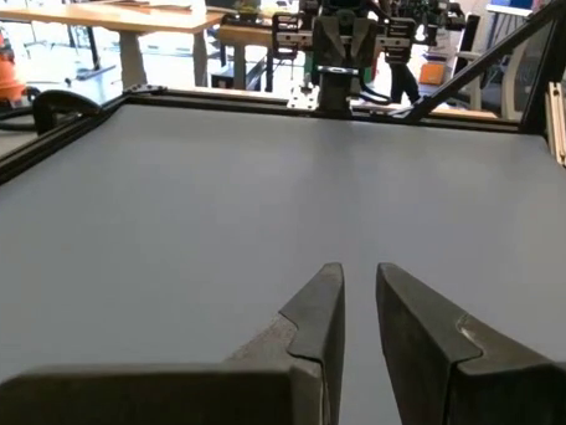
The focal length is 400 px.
Input: how far is the spot at pixel (x=124, y=11) from the spot at pixel (x=224, y=34) in real life
(Unit: m)
Output: 0.437 m.
Input: From the camera's point of view, is the spot at pixel (x=76, y=56) or the spot at pixel (x=526, y=230) farther away?
Output: The spot at pixel (x=76, y=56).
Input: Please estimate how far the spot at pixel (x=76, y=56) lies from the spot at pixel (x=51, y=269). (Unit: m)
Output: 3.452 m.
Input: How far is the spot at pixel (x=130, y=175) from where the picture was taken (m)?
Output: 0.498 m.
Input: Now find how far the spot at pixel (x=112, y=183) is from the spot at pixel (x=526, y=230). (Unit: m)
Output: 0.475 m.
